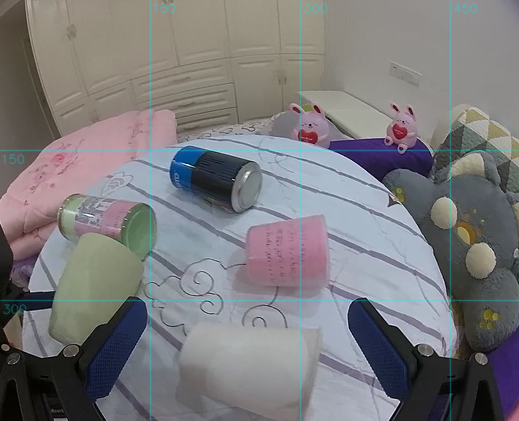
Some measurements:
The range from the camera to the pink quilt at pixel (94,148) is 92 cm.
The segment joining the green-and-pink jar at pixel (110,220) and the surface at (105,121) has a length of 137 cm.
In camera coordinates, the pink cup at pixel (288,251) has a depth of 19 cm.
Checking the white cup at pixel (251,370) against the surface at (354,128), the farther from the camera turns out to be the surface at (354,128).
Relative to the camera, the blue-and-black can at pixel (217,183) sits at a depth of 27 cm.
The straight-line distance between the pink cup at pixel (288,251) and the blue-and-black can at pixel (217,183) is 12 cm.
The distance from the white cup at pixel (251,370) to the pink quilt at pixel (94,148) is 119 cm.
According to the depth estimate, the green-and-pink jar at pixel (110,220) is 21 cm from the camera.
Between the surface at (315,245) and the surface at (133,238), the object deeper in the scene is the surface at (133,238).
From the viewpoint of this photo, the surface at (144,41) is 130 cm away.
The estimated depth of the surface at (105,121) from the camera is 119 cm.
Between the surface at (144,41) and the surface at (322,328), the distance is 198 cm.
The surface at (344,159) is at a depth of 38 cm.
